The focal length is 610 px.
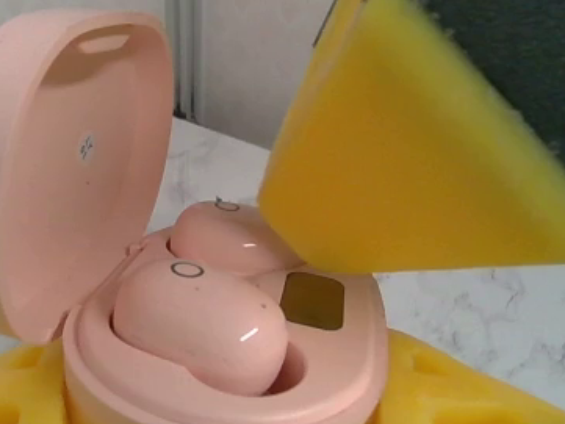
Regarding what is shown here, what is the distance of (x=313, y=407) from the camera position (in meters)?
0.062

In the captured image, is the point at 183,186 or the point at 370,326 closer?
the point at 370,326

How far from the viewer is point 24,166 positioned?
6.9 cm

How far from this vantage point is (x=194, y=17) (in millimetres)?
776

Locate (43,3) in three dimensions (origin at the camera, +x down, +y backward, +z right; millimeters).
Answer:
(-210, -585, -242)

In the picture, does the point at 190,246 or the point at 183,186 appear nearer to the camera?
the point at 190,246

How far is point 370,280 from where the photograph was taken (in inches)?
3.60

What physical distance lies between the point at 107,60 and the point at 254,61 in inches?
28.18

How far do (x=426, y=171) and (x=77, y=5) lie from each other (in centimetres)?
64.7

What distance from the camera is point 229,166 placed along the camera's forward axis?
708mm

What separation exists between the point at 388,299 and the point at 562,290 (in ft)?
0.538

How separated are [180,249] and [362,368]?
0.113 feet

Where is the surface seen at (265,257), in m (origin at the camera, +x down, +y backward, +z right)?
(0.007, -0.091, -0.003)

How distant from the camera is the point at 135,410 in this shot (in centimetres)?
6.0

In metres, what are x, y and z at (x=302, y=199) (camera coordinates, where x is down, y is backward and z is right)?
(-0.002, -0.079, 0.002)

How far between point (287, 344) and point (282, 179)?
2.0cm

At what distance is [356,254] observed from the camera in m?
0.081

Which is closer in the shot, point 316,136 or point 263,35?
point 316,136

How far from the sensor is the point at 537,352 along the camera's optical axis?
0.514 m

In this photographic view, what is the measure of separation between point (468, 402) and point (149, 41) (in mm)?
65

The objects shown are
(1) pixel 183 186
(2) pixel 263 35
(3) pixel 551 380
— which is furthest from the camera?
(2) pixel 263 35

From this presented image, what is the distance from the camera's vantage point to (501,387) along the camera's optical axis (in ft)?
0.246

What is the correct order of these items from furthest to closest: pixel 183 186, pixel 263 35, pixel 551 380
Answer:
pixel 263 35 > pixel 183 186 > pixel 551 380
